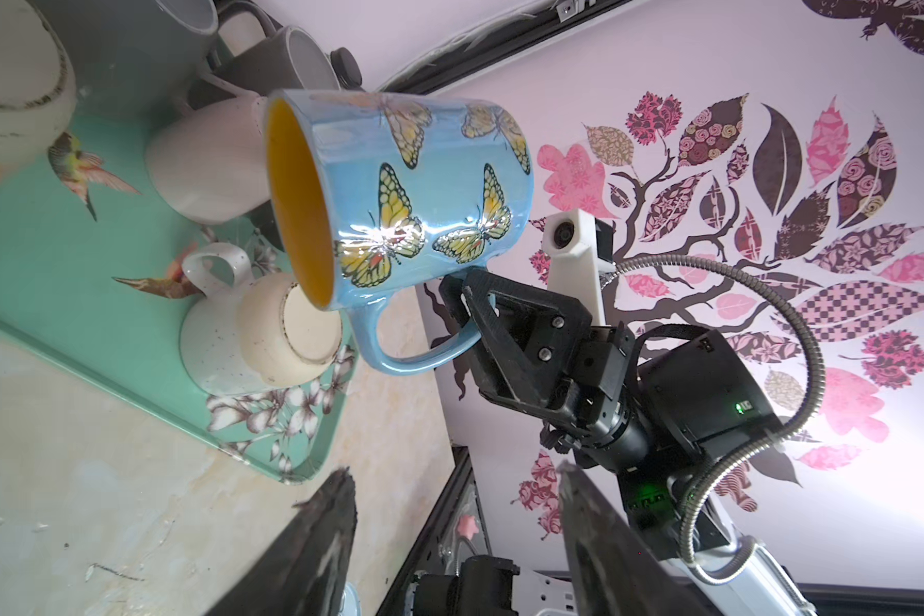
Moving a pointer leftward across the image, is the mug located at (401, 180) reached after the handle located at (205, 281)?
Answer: No.
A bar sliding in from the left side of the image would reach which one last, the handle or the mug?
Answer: The mug.
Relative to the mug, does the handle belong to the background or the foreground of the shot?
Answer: The background.
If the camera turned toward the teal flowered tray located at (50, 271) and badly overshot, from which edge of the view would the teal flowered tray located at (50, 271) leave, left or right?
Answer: Right.
